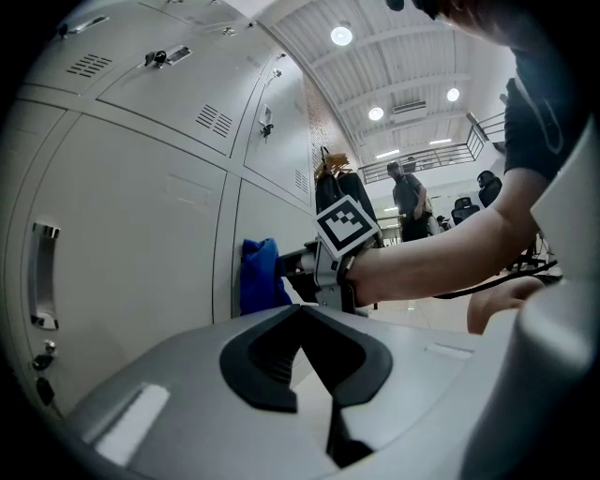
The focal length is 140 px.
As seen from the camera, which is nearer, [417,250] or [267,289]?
[417,250]

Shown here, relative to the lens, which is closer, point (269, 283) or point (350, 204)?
point (350, 204)

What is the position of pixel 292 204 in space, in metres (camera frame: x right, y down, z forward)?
(-0.022, -0.092, 0.371)

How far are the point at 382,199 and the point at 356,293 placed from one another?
3.992 m

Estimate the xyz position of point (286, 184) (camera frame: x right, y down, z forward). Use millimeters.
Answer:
(-37, -147, 364)

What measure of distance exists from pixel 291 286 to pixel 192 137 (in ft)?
1.156

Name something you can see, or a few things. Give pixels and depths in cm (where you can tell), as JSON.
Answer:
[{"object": "door", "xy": [141, 235]}, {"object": "cloth", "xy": [261, 277], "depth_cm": 19.1}]

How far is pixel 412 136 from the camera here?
2876 mm

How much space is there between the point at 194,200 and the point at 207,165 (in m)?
0.066

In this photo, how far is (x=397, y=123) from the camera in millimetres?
2775

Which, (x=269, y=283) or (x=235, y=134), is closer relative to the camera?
(x=269, y=283)

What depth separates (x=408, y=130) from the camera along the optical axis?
2.814 metres

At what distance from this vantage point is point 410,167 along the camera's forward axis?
3.206m

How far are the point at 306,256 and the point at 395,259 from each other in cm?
11.4

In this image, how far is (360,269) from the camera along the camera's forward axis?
15.9cm

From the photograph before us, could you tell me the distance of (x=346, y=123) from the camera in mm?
3162

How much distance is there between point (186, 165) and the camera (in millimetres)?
161

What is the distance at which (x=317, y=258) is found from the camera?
175 millimetres
